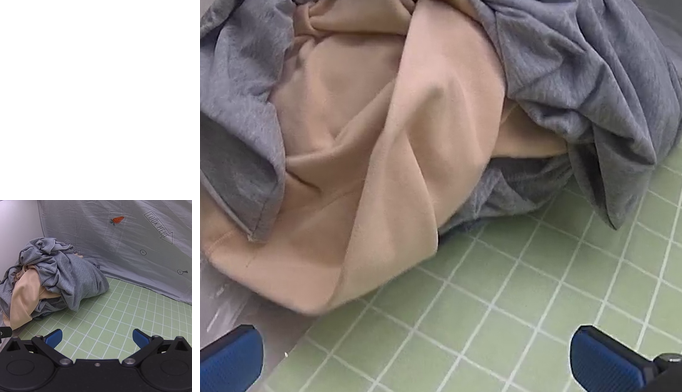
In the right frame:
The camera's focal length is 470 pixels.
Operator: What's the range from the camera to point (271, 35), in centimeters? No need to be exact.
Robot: It's about 32 centimeters away.
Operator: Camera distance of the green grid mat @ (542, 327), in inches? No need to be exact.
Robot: Close to 13 inches.
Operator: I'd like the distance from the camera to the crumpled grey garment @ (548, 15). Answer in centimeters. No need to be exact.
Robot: That's 28 centimeters.
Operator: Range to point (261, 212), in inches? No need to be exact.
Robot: That's 12 inches.
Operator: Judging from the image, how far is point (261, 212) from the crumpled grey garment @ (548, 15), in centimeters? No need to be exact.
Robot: The distance is about 23 centimeters.
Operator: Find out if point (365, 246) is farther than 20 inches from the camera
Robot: no
